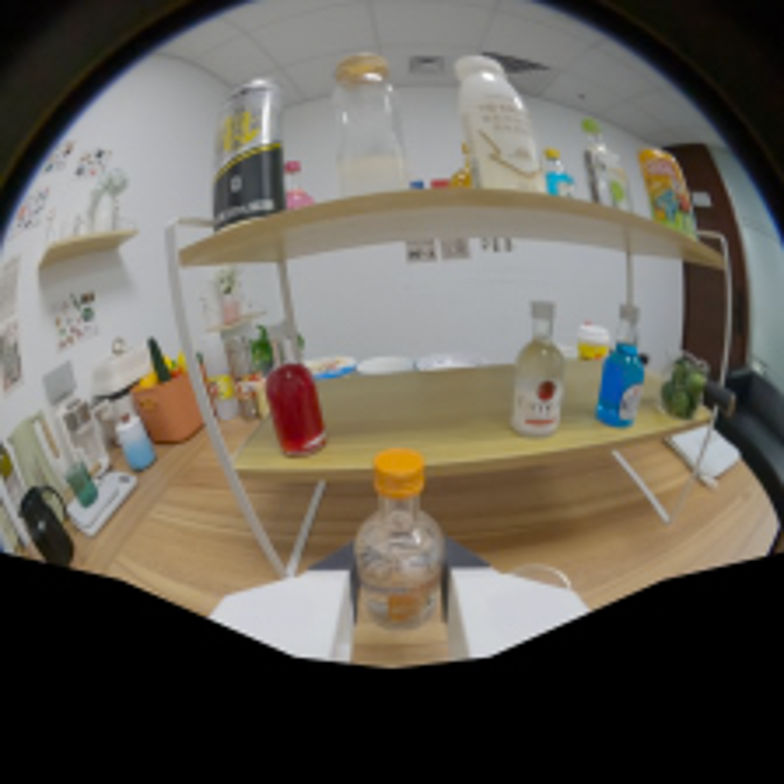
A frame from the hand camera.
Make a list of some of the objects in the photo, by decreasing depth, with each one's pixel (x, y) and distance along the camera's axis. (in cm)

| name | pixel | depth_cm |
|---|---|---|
| white bottle | [218, 379] | 64.8 |
| brown storage box | [169, 414] | 55.1 |
| two-tier wooden shelf | [460, 421] | 25.1 |
| blue liquid bottle | [558, 183] | 21.7 |
| red liquid bottle | [292, 393] | 20.7 |
| blue liquid bottle | [621, 386] | 19.1 |
| glass milk bottle | [540, 365] | 19.0 |

